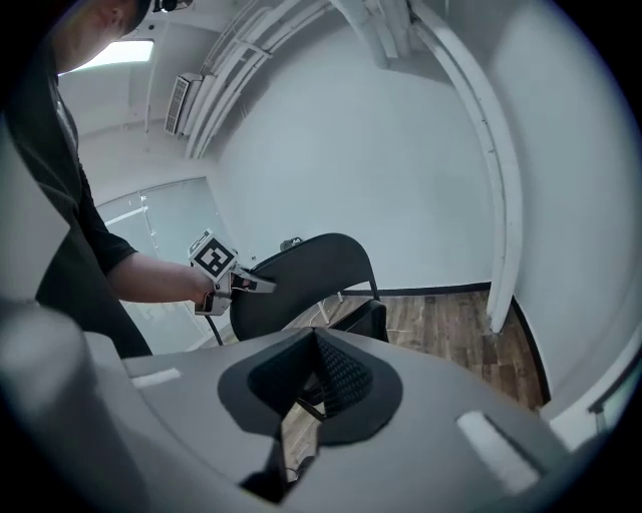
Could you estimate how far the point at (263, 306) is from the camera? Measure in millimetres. 351 millimetres.
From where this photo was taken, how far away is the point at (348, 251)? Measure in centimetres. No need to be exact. 44 centimetres.
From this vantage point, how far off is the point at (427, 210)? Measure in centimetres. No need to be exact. 101 centimetres.
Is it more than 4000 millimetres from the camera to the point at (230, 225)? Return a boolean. False
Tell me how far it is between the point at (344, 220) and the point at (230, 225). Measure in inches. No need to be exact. 85 inches.
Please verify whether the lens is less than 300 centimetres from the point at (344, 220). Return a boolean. True
